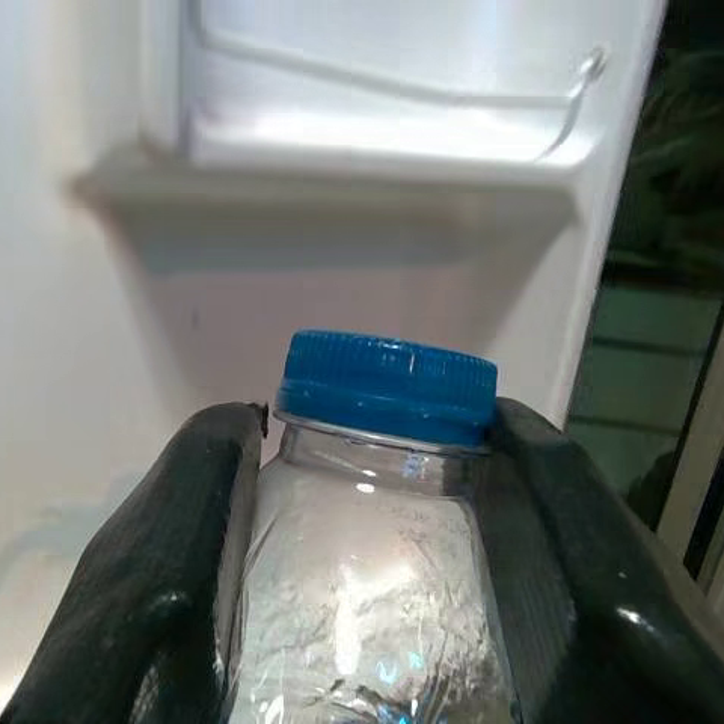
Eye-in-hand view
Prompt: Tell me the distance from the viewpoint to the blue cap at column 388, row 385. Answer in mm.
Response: 82 mm.

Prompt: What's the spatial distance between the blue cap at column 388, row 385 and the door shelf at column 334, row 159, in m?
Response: 0.131 m.

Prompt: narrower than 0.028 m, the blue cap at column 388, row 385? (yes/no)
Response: Yes.

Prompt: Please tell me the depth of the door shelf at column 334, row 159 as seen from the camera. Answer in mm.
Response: 195 mm.

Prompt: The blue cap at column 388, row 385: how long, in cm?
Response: 3.1 cm.

